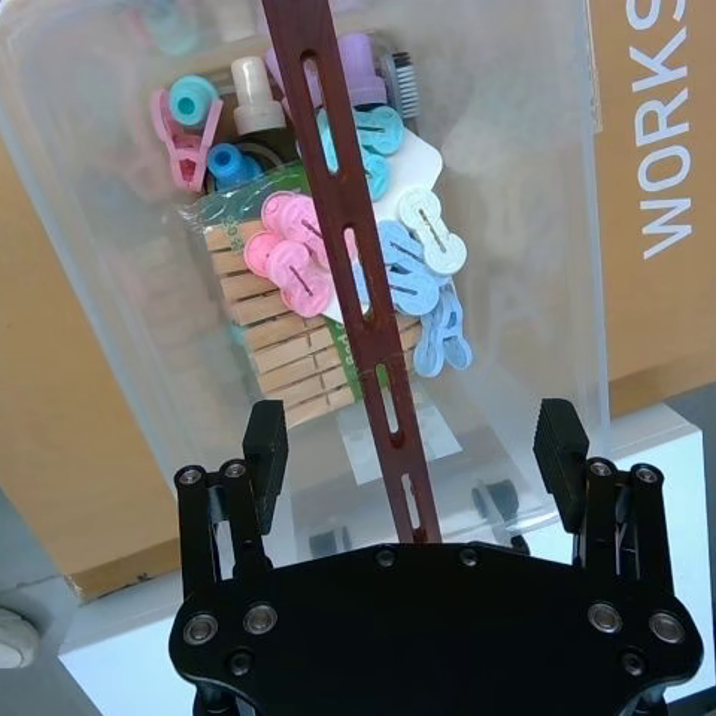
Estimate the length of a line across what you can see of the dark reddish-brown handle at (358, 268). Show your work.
True size ≈ 1.7 cm
Edge pixels: (332, 275), (381, 263)
Apparent size = √((381 − 332)² + (275 − 263)²) = 50 px
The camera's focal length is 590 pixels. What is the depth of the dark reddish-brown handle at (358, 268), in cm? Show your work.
Depth = focal length × true size ÷ apparent size = 590 × 1.7 ÷ 50 = 20.1 cm
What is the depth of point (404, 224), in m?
0.338
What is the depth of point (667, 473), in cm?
43.9
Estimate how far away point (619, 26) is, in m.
0.343
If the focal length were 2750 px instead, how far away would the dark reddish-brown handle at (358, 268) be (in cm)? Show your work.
Depth = focal length × true size ÷ apparent size = 2750 × 1.7 ÷ 50 = 93.5 cm
